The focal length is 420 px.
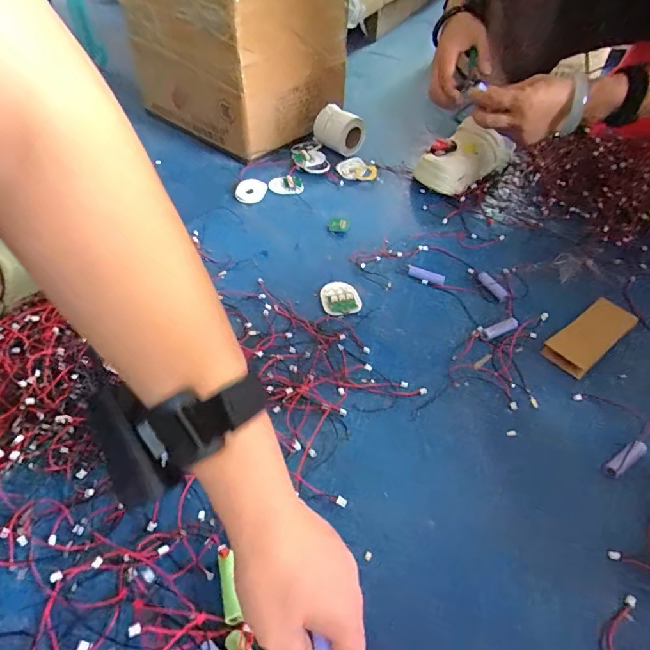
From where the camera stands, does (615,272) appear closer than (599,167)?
Yes

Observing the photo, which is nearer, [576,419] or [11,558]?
[11,558]

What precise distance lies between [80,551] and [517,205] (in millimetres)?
742

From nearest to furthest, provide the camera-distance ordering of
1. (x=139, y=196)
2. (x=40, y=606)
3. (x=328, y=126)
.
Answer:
(x=139, y=196), (x=40, y=606), (x=328, y=126)

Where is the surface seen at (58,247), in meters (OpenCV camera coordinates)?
(-0.117, -0.034, 0.187)

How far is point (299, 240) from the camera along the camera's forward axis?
0.649 meters

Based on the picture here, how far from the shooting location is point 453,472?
417 mm

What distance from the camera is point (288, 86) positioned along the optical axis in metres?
0.755

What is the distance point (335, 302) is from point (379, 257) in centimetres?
11.6

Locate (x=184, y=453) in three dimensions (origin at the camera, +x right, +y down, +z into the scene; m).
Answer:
(-0.070, 0.065, 0.213)

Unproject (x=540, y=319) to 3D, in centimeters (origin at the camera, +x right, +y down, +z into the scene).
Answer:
(26.5, -0.7, 51.9)

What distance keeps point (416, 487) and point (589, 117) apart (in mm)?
491

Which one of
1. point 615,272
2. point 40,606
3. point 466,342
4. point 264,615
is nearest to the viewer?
point 264,615

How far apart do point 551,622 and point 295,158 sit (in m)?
0.723

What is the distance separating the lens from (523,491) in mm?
404

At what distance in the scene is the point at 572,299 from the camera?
553 millimetres

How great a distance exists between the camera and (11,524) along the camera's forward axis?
36.1 cm

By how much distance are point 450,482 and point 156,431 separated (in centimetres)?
30.1

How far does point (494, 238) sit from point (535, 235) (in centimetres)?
6.5

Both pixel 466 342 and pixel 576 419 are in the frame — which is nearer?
pixel 576 419

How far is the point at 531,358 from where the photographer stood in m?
0.497

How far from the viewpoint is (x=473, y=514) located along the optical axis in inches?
15.40

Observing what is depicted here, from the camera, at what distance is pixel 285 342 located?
1.660 feet
